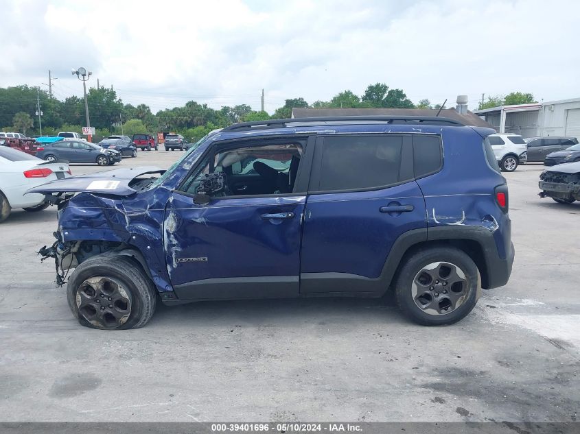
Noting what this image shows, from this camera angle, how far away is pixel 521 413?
3.12 metres

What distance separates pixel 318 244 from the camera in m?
4.21

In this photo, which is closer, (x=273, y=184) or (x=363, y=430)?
(x=363, y=430)

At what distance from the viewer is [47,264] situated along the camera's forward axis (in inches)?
262

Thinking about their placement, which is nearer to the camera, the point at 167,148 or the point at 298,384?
the point at 298,384

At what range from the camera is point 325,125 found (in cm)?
439

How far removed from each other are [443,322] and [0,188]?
28.0ft

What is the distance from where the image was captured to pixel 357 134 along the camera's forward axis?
170 inches

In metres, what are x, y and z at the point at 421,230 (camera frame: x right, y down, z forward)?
(1.13, 0.12, 4.19)

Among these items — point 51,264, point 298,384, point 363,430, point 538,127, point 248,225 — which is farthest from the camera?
point 538,127

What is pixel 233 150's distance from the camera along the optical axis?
4418 millimetres

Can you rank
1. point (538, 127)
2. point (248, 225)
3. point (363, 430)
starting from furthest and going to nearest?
1. point (538, 127)
2. point (248, 225)
3. point (363, 430)

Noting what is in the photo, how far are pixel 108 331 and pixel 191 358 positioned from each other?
102 centimetres

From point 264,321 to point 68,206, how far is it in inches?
81.0

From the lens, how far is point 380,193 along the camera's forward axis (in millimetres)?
4227

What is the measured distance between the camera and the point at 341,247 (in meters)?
4.22

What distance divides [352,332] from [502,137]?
20499 mm

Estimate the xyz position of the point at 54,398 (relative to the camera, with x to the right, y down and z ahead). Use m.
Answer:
(-1.61, 1.24, 3.34)

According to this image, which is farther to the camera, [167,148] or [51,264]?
[167,148]

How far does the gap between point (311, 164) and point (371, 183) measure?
55 centimetres

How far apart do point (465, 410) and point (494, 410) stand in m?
0.19

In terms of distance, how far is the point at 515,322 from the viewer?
4.55 m

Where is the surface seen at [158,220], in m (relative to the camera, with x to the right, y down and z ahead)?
(-1.13, 0.03, 4.21)
